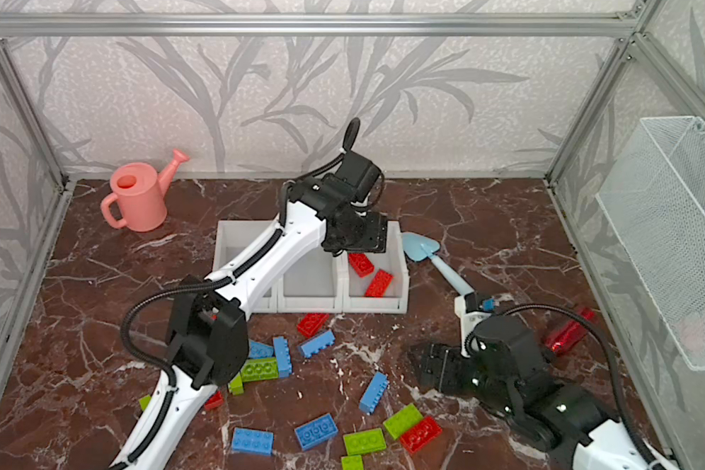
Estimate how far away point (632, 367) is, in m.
0.98
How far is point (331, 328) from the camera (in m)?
0.98
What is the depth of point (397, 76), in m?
1.07
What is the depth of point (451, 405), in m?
0.89
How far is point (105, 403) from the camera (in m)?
0.89
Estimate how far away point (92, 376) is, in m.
0.92
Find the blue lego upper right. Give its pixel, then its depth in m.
(327, 339), 0.938 m
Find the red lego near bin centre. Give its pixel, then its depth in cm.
(311, 325), 96.0 cm
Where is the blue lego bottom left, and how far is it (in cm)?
(244, 440), 83.5 cm
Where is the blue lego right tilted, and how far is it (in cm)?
(378, 384), 87.9 cm
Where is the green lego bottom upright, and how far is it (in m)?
(353, 467), 0.810 m
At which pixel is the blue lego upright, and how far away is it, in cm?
(280, 347), 93.5 cm
